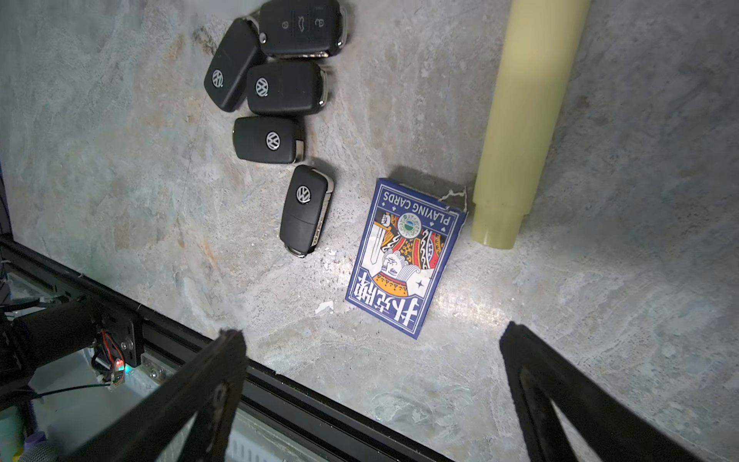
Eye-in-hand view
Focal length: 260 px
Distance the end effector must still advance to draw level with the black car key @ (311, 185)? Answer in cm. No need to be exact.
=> 13 centimetres in the pointing direction.
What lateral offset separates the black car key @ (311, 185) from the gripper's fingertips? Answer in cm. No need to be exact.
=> For the black car key @ (311, 185): 5 centimetres to the left.
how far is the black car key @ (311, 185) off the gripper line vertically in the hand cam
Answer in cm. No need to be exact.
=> 3 centimetres up in the tool frame.
